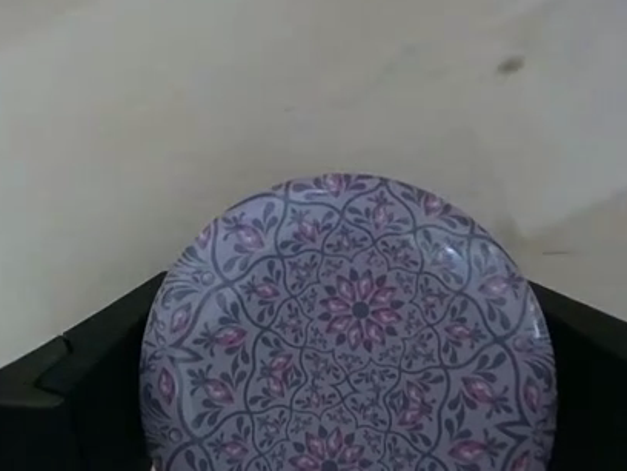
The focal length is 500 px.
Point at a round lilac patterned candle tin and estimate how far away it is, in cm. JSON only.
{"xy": [349, 348], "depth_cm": 7.3}
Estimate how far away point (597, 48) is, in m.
0.119
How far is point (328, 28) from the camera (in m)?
0.118
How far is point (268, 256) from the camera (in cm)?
7.4
